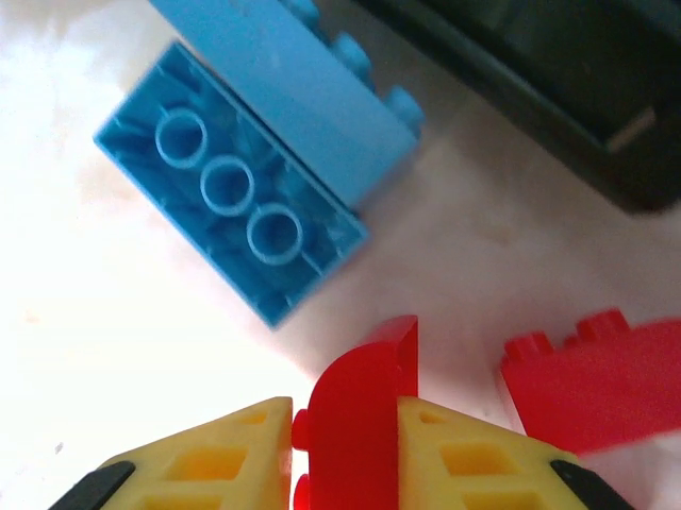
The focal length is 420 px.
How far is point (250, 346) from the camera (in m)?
0.12
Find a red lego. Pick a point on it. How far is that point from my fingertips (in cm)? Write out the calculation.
Where the fingertips would meet: pixel (343, 417), depth ≈ 9.3 cm
Red lego: pixel (603, 392), depth ≈ 7.8 cm
Forward = object depth - fingertip depth = 7.8 - 9.3 = -1.5 cm
Right of the fingertips ≈ 4.9 cm
Down from the fingertips ≈ -1.0 cm
Total distance = √(forward² + right² + down²) = √((-1.5)² + 4.9² + (-1.0)²) = 5.2 cm
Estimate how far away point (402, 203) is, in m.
0.11
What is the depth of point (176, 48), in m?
0.09
